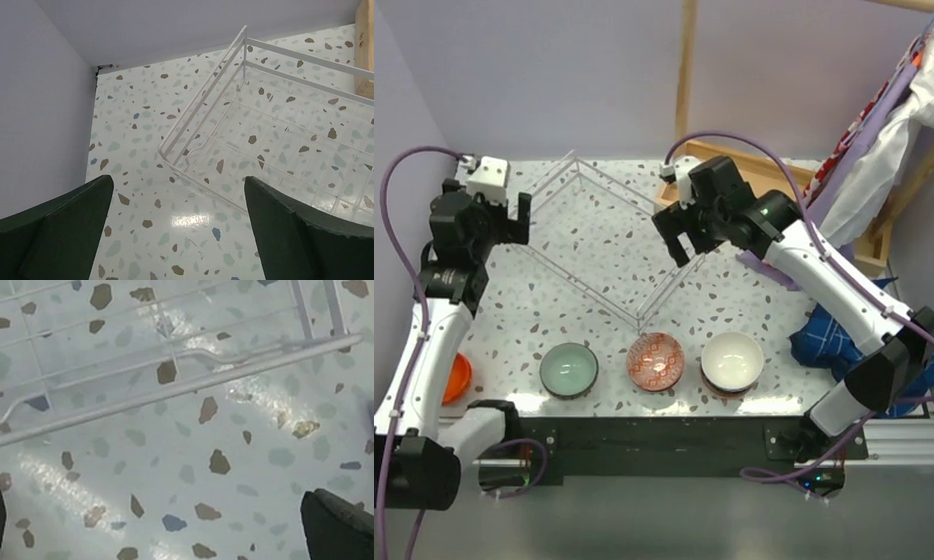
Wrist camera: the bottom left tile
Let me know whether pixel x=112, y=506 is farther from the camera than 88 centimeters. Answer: no
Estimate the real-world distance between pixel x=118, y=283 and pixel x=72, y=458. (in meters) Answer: around 0.131 meters
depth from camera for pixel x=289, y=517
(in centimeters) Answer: around 40.0 centimeters
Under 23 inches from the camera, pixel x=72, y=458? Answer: yes
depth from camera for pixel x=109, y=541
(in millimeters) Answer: around 387 millimeters
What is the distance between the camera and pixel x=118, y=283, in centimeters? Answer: around 36.8 centimeters
